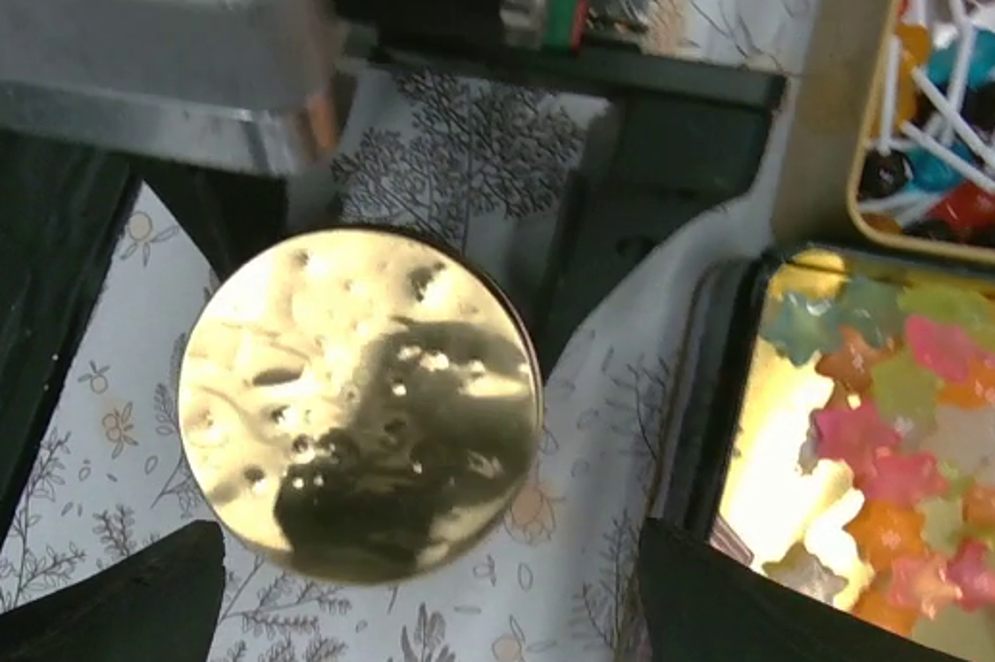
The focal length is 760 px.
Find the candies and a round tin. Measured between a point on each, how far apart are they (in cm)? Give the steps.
Candies: at (928, 462), depth ≈ 21.3 cm
Round tin: at (360, 405), depth ≈ 16.8 cm
Gap in the image plane ≈ 15.7 cm
Depth gap = 21.3 - 16.8 = 4.5 cm
Total distance = √(gap in the image plane² + depth gap²) = √(15.7² + 4.5²) = 16.3 cm
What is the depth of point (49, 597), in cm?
10.2
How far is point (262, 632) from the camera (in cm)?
25.4
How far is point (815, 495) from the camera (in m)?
0.23
